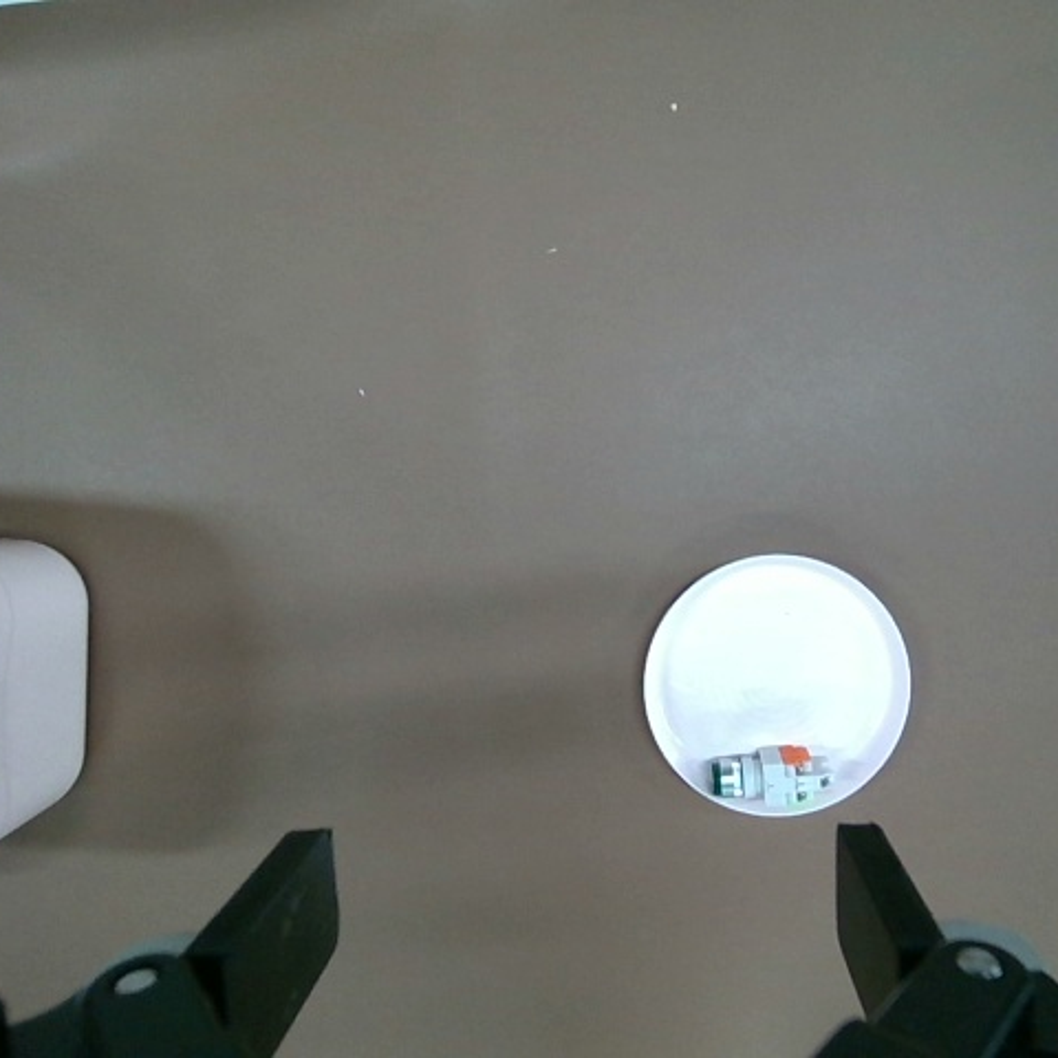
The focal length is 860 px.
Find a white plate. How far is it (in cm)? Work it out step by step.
Position in the image: (776, 651)
Edges: (644, 685), (909, 685)
Apparent size = 909 − 644 = 265 px
Real size ≈ 18.5 cm
Distance from the camera = focal length × real size / apparent size = 860 × 18.5 / 265 = 60.0 cm
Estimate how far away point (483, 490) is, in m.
0.60
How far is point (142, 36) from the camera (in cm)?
59.1
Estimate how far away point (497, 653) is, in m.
0.61
